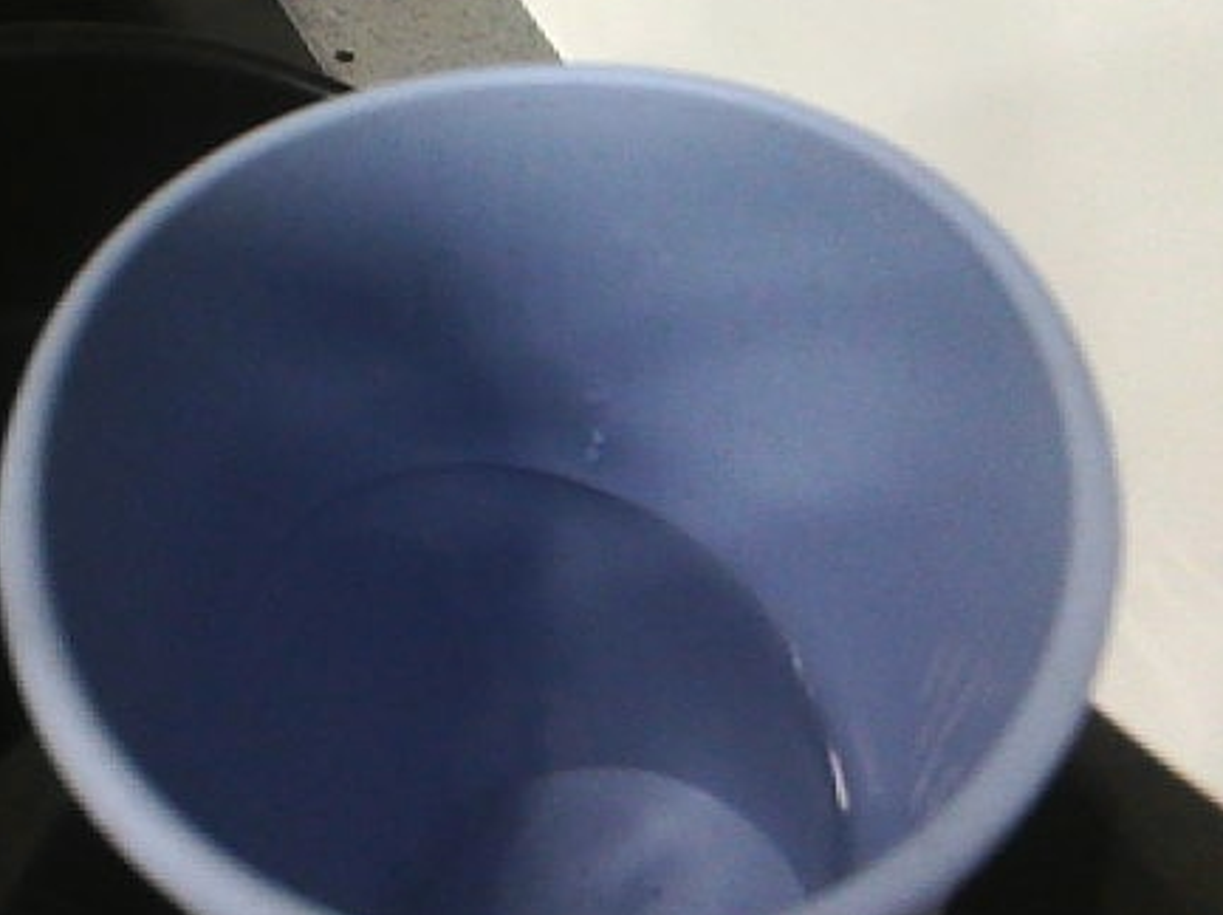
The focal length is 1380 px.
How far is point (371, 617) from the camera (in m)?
0.16
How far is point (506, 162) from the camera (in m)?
0.14
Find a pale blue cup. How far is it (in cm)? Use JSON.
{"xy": [557, 515], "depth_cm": 16.8}
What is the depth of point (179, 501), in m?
0.12
